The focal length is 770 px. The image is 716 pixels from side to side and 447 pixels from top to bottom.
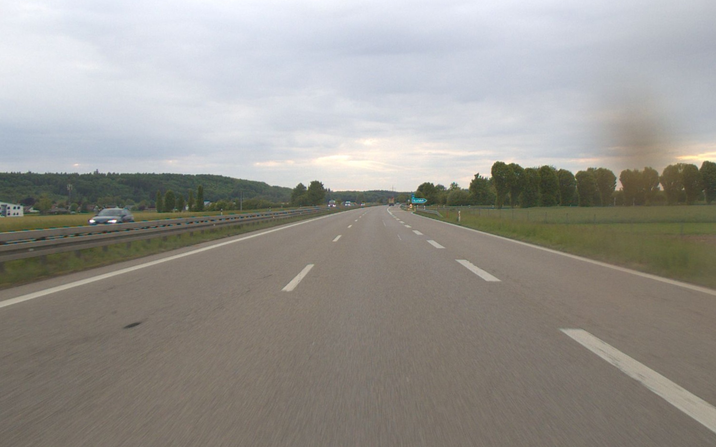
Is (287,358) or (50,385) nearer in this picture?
(50,385)

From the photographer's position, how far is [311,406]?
5.86 m

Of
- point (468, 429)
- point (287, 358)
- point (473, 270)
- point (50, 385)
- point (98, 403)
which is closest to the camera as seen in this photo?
point (468, 429)

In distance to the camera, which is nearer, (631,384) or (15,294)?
(631,384)

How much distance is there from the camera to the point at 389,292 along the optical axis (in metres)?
13.5

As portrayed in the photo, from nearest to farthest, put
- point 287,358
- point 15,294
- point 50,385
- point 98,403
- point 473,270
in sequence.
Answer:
point 98,403, point 50,385, point 287,358, point 15,294, point 473,270

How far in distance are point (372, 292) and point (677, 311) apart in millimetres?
5017

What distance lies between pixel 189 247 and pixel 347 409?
70.6 ft

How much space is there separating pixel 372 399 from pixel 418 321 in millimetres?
4071

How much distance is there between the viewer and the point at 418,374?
276 inches

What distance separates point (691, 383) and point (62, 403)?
17.0ft

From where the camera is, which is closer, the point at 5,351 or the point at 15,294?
the point at 5,351

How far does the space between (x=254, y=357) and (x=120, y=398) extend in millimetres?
1868

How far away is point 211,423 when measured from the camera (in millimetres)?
5491

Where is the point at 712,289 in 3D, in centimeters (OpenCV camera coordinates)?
(649, 116, 1395)

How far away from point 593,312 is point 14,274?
1113 centimetres

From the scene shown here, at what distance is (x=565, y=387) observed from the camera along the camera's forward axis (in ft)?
21.3

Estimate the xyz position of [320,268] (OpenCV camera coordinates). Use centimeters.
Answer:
(-87, 101, 1828)

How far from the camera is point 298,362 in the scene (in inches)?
299

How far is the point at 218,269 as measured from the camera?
18.2 meters

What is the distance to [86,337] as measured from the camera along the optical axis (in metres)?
8.95

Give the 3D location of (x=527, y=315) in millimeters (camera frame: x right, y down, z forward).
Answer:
(2359, 1219, 10741)

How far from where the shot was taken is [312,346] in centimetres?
839
